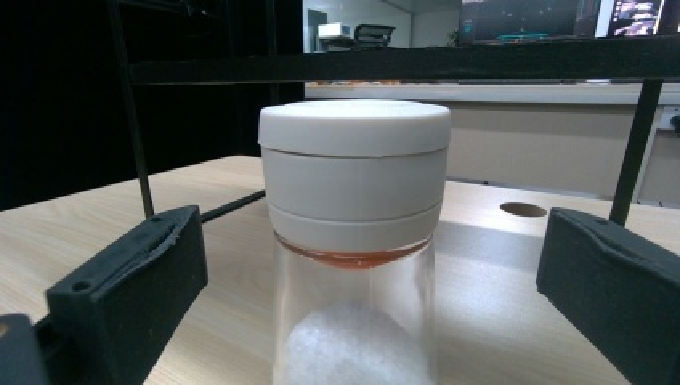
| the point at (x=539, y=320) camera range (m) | 0.21 |
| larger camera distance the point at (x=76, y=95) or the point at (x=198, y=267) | point at (x=76, y=95) |
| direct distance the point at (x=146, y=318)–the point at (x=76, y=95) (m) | 1.38 |
